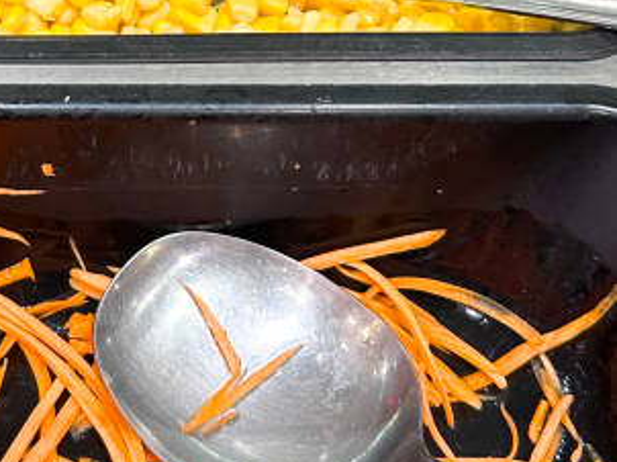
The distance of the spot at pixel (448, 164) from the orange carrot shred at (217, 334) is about 0.072 meters.
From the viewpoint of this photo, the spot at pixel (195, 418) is 0.385 meters away.
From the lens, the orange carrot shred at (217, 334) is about 0.391 meters away.
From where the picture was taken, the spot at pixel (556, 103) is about 0.402 meters away.
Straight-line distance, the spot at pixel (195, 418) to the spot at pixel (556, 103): 0.113 meters.
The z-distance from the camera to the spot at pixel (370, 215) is 0.423 meters.
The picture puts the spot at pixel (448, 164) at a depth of 0.413 meters.
